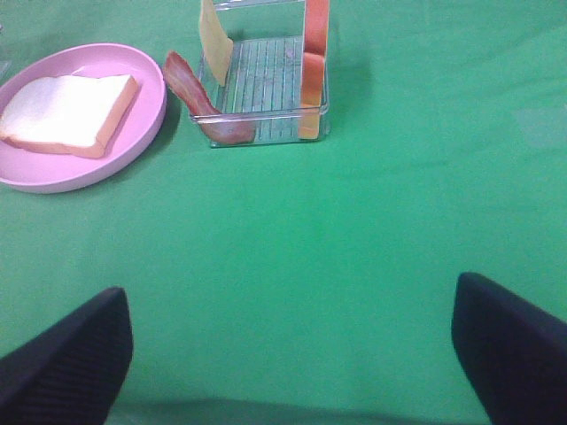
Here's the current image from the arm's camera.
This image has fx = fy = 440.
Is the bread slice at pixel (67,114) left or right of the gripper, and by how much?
About 20.8 cm left.

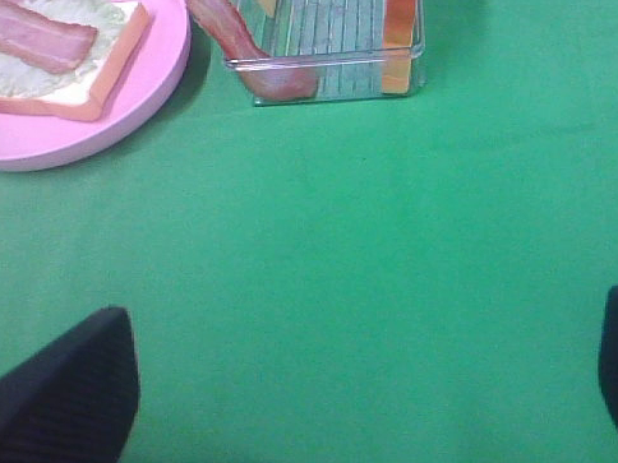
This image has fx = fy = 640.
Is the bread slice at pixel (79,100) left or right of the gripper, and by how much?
About 18.0 cm left.

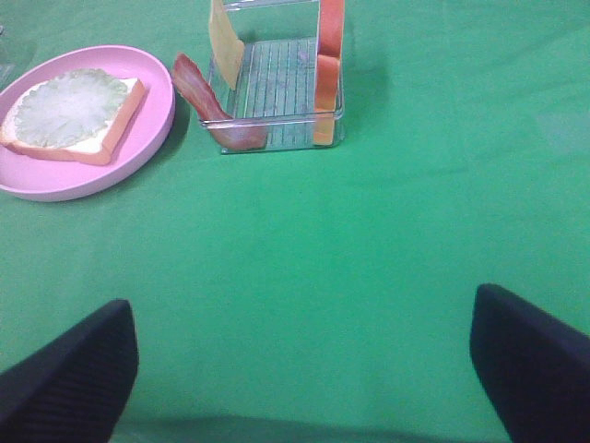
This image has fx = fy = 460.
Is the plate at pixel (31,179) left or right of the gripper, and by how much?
About 24.5 cm left.

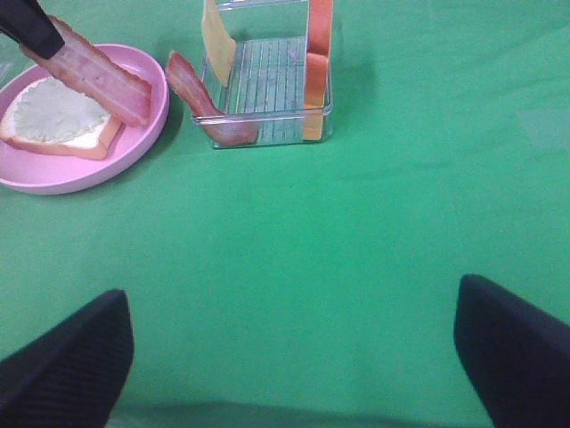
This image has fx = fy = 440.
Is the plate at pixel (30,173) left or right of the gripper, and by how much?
About 24.5 cm left.

